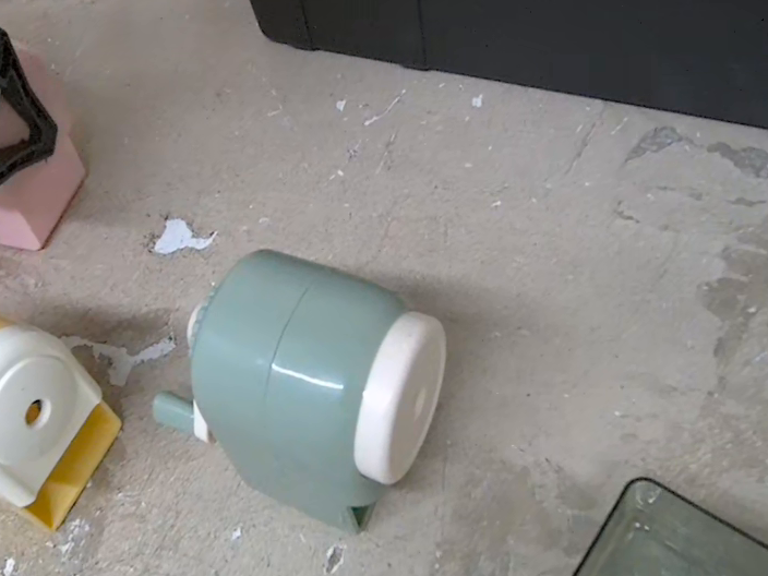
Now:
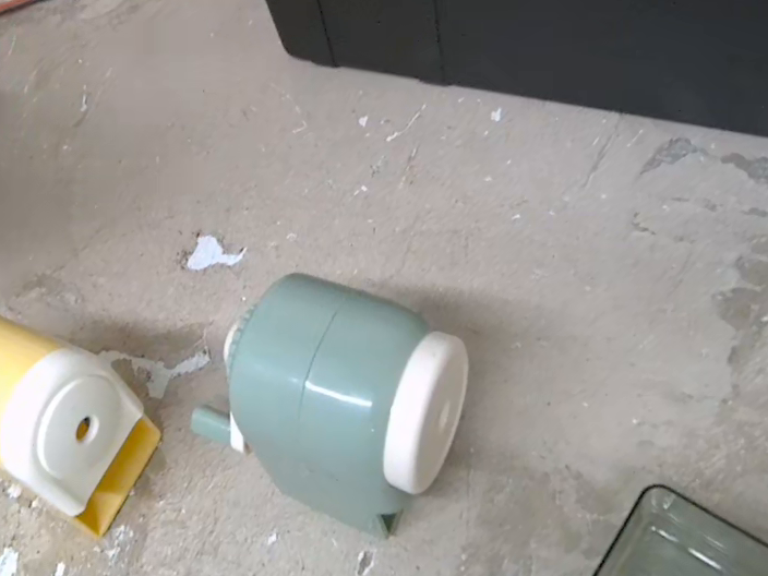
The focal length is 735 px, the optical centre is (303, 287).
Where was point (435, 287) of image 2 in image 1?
[412, 274]
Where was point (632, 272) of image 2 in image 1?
[615, 261]
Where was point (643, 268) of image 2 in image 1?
[627, 257]
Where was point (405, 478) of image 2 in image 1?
[377, 467]
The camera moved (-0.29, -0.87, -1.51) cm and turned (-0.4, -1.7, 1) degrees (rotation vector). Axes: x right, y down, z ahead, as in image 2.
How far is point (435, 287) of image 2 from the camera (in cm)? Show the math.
In image 1: (412, 274)
Lens distortion: small
With the camera's turn undone = (412, 274) rotated by (0.4, 1.7, -1) degrees = (434, 267)
Parallax in y = 267 - 287 = -20 px
Pixels from centre = 267 - 287 = -20 px
Depth = (focal length * move down - pixels from centre * move ahead) / parallax = (735 * (-0.87) - (-20) * (-1.51)) / (-20) = (-639.45 - 30.2) / (-20) = -669.65 / (-20) = 33.5 cm
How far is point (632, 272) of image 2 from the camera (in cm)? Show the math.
In image 1: (615, 261)
Lens distortion: small
With the camera's turn undone = (615, 261) rotated by (0.4, 1.7, -1) degrees = (641, 250)
Parallax in y = 250 - 272 = -22 px
Pixels from centre = 250 - 287 = -37 px
Depth = (focal length * move down - pixels from centre * move ahead) / parallax = (735 * (-0.87) - (-37) * (-1.51)) / (-22) = (-639.45 - 55.87) / (-22) = -695.32 / (-22) = 31.6 cm
